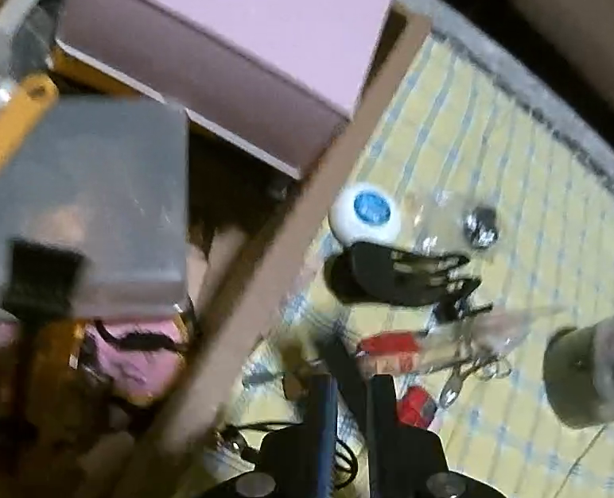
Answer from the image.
How far off is the pink box seen at x=237, y=16 from whoever took this picture? 16 cm
How far off is the surface at x=525, y=346 from whoever took this picture? 34 cm
How far off is the surface at x=569, y=427 from whoever took this picture? 33 cm
